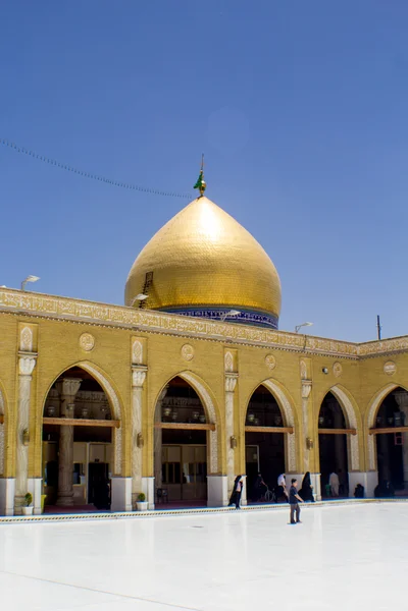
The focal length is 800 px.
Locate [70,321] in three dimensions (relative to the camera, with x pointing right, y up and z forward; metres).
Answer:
(-3.37, -0.40, 20.11)

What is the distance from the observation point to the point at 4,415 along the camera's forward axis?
18578 mm

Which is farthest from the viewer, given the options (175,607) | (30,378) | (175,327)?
(175,327)

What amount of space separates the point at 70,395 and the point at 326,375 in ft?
28.6

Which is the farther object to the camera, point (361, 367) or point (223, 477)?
point (361, 367)

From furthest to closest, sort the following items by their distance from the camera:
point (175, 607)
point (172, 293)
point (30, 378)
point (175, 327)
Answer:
point (172, 293) > point (175, 327) > point (30, 378) > point (175, 607)

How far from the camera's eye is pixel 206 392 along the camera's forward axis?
23141 mm

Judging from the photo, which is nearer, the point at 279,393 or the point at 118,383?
the point at 118,383

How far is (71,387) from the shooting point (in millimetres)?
23203

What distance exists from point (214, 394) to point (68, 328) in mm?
5189

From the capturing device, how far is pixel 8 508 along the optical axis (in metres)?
18.3

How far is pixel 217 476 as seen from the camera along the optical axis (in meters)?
22.8

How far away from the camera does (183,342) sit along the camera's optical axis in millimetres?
22578

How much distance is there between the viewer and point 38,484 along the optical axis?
1878 cm

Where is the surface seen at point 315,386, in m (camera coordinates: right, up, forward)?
(3.68, -2.67, 26.20)

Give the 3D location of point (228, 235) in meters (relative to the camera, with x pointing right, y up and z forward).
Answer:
(0.89, 2.48, 28.20)

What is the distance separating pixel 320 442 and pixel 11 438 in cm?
1471

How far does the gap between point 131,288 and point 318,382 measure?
24.7 ft

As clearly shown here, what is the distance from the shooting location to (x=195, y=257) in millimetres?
27172

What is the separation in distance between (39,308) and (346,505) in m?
10.7

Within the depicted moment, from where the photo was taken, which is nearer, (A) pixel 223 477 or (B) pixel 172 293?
(A) pixel 223 477

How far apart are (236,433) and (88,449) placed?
15.2 feet

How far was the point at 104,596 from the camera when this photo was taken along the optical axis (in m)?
7.41
